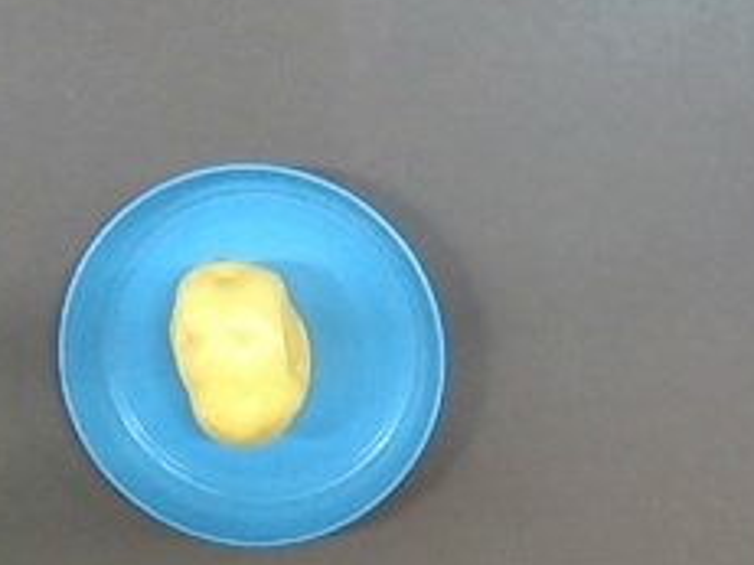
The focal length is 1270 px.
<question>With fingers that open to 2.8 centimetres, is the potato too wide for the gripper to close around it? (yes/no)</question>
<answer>yes</answer>
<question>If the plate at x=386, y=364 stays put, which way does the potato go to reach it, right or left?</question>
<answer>right</answer>
